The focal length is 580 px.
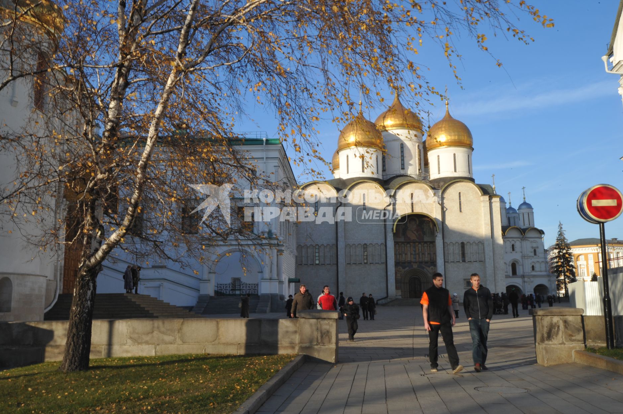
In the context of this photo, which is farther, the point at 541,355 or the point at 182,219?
the point at 182,219

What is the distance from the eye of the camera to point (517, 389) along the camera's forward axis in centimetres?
669

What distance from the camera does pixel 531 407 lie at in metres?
5.65

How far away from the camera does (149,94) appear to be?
29.3 ft

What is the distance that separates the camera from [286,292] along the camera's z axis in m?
40.9

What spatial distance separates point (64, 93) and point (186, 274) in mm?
23159

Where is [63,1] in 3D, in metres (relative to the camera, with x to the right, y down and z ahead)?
(-3.43, -2.85, 7.98)

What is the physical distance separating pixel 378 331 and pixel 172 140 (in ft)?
38.0

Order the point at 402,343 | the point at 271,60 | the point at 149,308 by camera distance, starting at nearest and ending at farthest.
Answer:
the point at 271,60 < the point at 402,343 < the point at 149,308

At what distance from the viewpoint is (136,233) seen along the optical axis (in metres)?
9.49

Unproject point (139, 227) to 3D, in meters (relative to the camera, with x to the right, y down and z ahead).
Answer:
(-3.15, 0.37, 10.59)

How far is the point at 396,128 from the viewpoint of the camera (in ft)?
172

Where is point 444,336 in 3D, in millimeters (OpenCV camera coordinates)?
(1882, 1835, 8130)

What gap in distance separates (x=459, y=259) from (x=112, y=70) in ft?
142

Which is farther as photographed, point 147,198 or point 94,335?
point 94,335

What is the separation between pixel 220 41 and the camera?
8.19 meters

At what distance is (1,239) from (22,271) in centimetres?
111

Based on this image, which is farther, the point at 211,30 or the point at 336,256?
the point at 336,256

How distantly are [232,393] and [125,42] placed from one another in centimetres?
489

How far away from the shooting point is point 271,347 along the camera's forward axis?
9.83 m

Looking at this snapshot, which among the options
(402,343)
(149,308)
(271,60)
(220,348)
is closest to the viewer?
(271,60)

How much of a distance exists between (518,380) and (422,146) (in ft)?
167

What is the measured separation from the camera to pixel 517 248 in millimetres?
63472
